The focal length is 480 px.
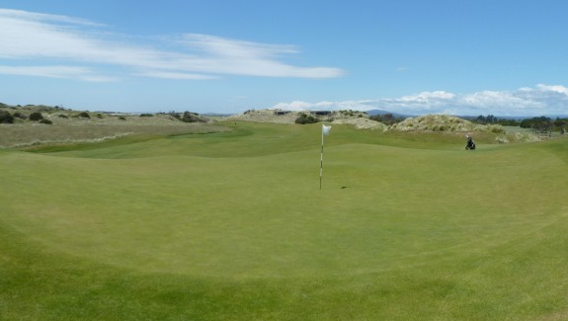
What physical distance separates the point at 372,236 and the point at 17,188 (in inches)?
539

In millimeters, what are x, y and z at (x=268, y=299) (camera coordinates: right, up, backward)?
(-367, -3238, -11026)

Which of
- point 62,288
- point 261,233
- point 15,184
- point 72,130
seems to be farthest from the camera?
point 72,130

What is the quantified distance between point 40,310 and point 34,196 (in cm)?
914

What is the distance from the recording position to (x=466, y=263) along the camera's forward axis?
1287 centimetres

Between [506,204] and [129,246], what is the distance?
15.1 m

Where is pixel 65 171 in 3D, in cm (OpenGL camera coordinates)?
(-1097, -55, -2384)

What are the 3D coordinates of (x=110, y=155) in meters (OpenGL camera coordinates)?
(-19.55, 0.55, -53.38)

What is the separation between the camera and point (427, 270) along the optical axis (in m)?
12.5

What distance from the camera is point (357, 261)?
43.3ft

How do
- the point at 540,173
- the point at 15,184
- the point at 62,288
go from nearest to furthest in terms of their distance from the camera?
the point at 62,288 < the point at 15,184 < the point at 540,173

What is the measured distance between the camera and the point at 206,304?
1078cm

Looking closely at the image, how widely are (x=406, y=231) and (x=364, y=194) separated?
716cm

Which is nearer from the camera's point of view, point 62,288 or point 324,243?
point 62,288

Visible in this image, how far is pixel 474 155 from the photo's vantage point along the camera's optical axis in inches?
1271

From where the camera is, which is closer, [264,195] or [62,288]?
[62,288]

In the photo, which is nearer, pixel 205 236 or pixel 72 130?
pixel 205 236

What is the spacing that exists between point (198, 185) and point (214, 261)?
38.0ft

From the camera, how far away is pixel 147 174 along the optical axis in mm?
27096

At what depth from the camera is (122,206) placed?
60.2 ft

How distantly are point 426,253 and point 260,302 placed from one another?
18.1ft

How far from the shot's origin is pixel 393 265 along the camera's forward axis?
12843mm

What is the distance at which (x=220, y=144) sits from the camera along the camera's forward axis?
64426mm
